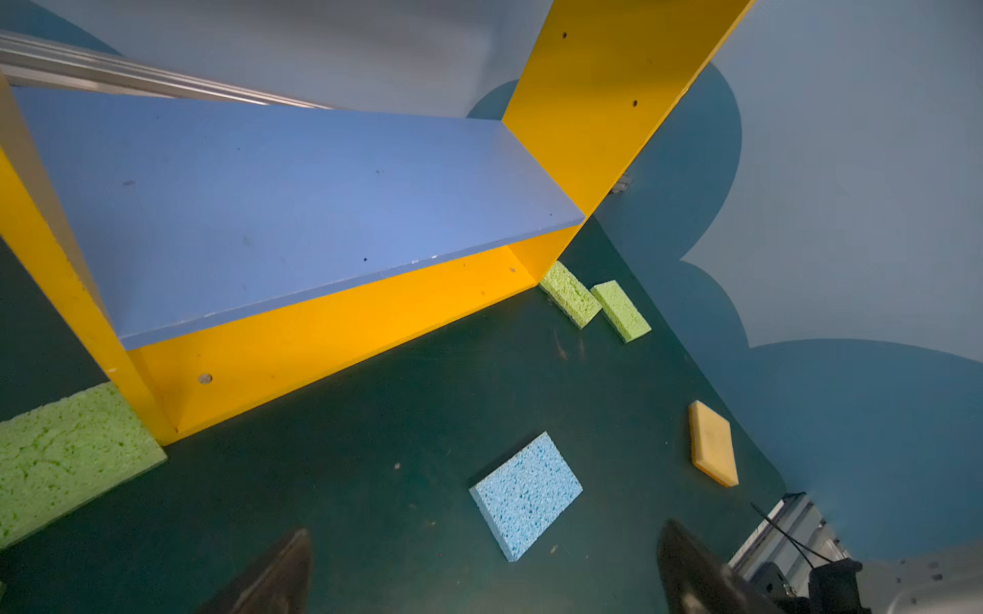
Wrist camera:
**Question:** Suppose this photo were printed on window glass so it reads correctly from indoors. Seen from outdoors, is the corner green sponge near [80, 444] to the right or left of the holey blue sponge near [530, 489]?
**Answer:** right

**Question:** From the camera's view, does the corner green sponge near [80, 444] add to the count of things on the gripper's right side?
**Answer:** no

